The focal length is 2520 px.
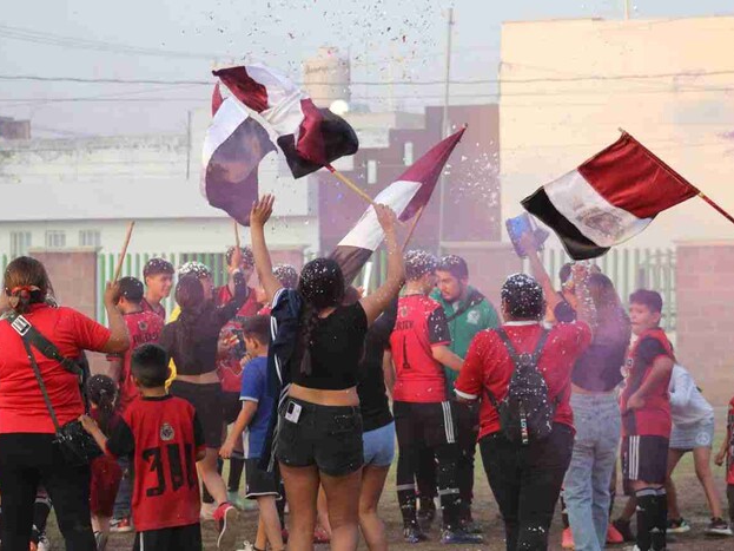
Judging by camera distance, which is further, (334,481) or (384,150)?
(384,150)

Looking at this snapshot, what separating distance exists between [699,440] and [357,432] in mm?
6129

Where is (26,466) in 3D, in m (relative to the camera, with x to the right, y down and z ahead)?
(-1.67, 0.94, 12.34)

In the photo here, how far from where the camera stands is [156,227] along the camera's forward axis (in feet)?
239

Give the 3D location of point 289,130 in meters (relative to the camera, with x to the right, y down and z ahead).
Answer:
(-0.43, -0.81, 14.04)

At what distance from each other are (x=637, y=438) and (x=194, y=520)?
12.7 ft

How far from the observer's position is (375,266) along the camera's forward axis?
40260mm

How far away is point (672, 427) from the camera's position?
17245 millimetres

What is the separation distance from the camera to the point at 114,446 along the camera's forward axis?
1257 cm

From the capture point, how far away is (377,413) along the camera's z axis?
44.8 ft

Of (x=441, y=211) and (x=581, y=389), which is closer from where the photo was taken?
(x=581, y=389)

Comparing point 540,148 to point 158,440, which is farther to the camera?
point 540,148

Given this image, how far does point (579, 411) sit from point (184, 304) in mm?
3601

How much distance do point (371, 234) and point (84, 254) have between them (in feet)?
82.0

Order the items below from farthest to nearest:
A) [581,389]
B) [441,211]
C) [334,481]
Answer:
1. [441,211]
2. [581,389]
3. [334,481]

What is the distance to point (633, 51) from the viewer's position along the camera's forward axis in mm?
68355

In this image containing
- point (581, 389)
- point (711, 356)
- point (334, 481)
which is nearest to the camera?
point (334, 481)

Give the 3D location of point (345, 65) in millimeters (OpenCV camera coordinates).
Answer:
(-241, -2387, 28653)

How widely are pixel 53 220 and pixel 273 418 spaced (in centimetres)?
6218

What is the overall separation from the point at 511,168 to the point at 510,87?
3609mm

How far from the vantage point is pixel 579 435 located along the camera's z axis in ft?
48.3

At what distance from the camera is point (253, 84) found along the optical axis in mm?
14261

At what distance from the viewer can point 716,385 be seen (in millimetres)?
37885
